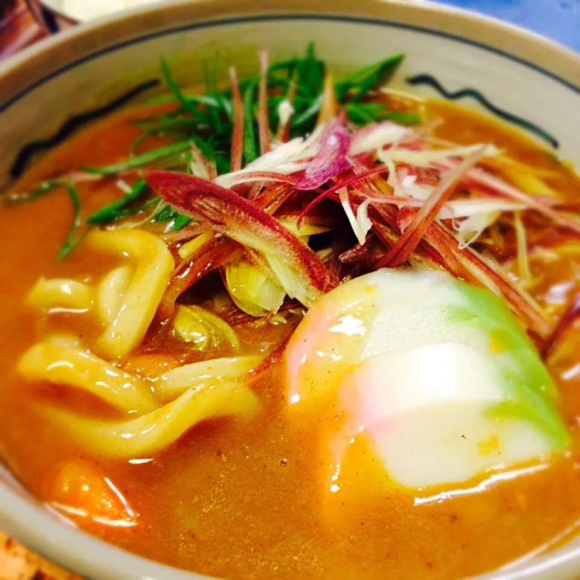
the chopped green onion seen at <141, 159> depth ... 23.8 centimetres
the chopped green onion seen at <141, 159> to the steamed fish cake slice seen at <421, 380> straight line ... 10.5 centimetres
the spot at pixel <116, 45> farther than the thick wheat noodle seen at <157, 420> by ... 6.5 centimetres
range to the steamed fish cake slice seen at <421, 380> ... 18.0 centimetres
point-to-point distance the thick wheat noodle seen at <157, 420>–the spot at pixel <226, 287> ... 3.6 centimetres
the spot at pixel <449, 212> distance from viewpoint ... 20.4 centimetres
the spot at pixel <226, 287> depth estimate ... 20.2 centimetres
